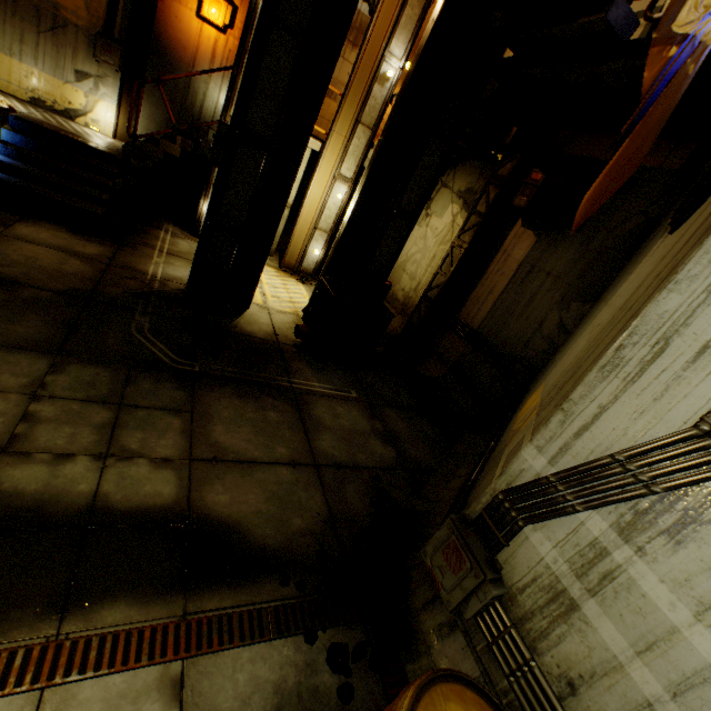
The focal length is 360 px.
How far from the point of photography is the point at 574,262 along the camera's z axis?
6.45 metres

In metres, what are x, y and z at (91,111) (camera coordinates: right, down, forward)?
(-7.16, -6.62, 9.65)

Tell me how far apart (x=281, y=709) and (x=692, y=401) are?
3.34 meters

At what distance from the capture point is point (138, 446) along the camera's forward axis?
3.67m

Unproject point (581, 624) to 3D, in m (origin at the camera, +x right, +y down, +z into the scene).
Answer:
(1.50, 1.78, 2.35)

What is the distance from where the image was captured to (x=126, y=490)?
3.24 meters

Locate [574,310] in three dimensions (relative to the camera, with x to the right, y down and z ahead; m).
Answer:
(3.87, -0.79, 6.28)

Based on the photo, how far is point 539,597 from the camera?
8.55 feet

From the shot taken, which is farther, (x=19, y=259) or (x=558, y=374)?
(x=19, y=259)

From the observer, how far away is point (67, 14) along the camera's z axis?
8.58m

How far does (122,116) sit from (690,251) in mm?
12932

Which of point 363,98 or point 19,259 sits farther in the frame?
point 363,98

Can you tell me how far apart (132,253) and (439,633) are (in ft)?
26.7

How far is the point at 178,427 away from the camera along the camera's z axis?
4098 millimetres

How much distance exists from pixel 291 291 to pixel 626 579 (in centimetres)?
869

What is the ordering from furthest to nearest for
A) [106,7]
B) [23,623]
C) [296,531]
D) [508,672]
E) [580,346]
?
[106,7]
[580,346]
[296,531]
[508,672]
[23,623]

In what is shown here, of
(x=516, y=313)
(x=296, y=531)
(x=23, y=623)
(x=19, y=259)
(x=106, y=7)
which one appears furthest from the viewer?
(x=106, y=7)

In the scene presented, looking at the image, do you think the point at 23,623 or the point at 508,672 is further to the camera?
the point at 508,672

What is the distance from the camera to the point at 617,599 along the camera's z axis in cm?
222

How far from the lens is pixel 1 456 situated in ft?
9.91

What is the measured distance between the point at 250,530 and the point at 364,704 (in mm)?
1629

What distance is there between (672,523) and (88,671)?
364 cm

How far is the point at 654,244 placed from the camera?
13.5 feet
